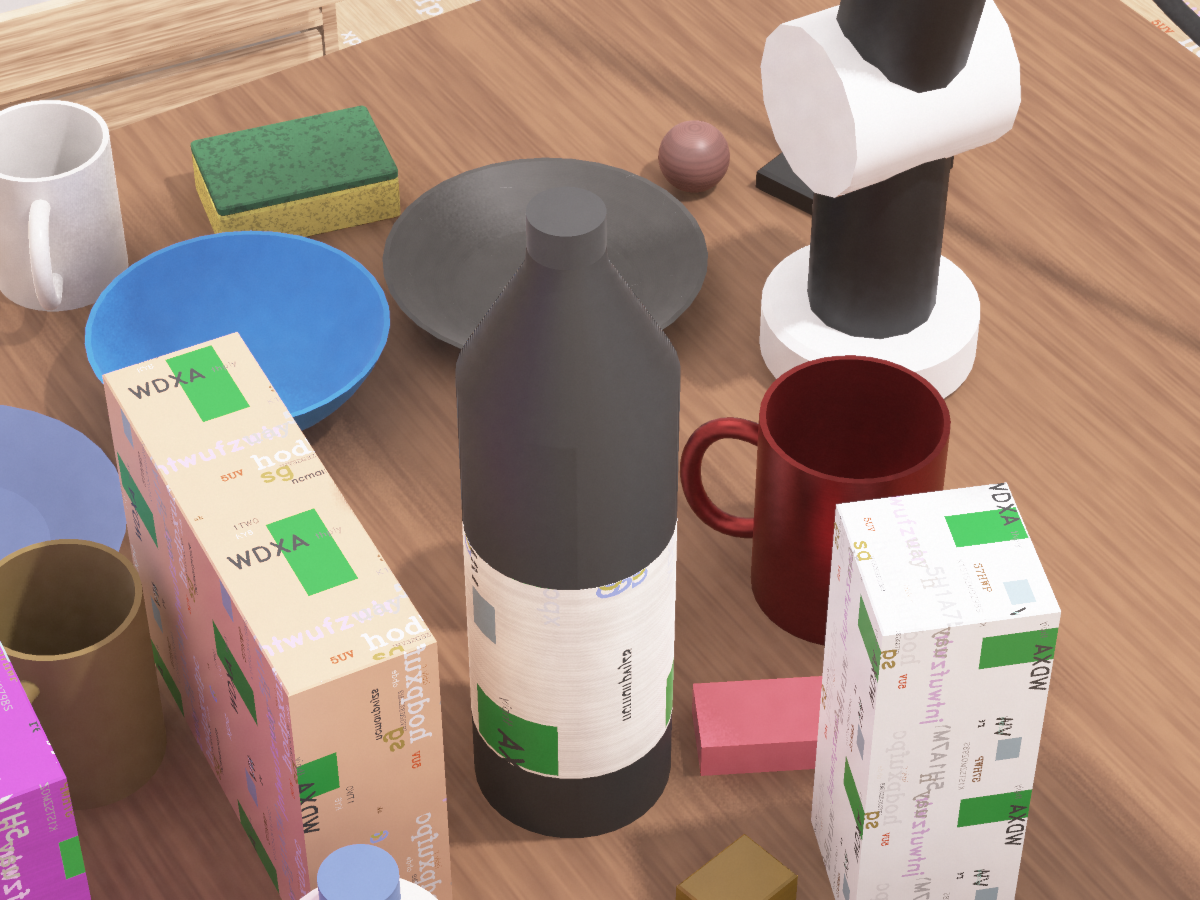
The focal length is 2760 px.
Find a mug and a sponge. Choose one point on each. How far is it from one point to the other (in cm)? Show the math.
Mug: at (57, 213), depth ≈ 142.0 cm
Sponge: at (298, 175), depth ≈ 149.5 cm
Offset across the image ≈ 11.9 cm
Depth offset = 149.5 − 142.0 = 7.5 cm
Straight-line distance = √(offset across the image² + depth offset²) = √(11.9² + 7.5²) = 14.1 cm
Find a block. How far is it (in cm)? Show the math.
Pixel: (756, 725)
Edges: (756, 680), (761, 771)
Span in pixels = √((761 − 756)² + (771 − 680)²) = 91 px
Physical span ≈ 4.2 cm
Distance from the camera = focal length × physical span / span in pixels = 2760 × 4.2 / 91 = 127.4 cm
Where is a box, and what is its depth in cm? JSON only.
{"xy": [931, 696], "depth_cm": 105.4}
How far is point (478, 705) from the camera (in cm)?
118.0
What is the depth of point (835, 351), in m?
1.39
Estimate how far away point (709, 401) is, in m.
1.41
